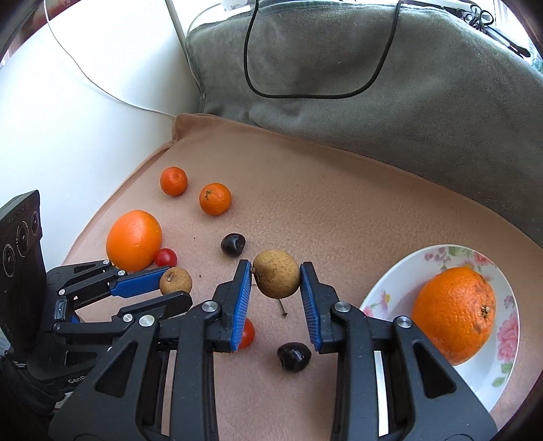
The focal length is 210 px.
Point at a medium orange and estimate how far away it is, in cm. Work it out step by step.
Pixel: (216, 198)
Endpoints: (215, 183), (215, 215)
Apparent size = 215 − 183 = 32 px
True size ≈ 3.6 cm
Distance from the camera = focal length × true size / apparent size = 210 × 3.6 / 32 = 23.6 cm
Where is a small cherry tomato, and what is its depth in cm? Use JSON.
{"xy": [166, 257], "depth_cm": 19.7}
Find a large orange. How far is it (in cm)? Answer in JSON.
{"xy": [134, 237], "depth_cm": 18.5}
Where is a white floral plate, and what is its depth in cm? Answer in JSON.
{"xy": [393, 293], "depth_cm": 12.8}
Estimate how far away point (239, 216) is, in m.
0.23
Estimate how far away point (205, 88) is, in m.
0.33
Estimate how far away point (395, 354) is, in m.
0.05
